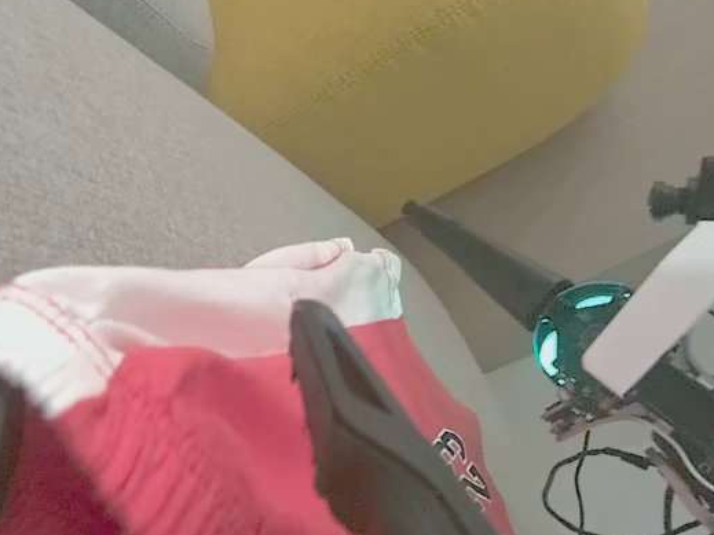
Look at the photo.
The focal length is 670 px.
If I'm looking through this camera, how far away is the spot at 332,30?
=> 63.5cm.
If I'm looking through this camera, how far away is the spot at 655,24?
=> 87.1cm.
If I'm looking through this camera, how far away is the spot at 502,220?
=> 87.6cm.
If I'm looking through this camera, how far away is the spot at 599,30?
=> 69.2cm.
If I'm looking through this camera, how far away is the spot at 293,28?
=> 64.7cm.
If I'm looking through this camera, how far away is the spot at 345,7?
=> 63.1cm.
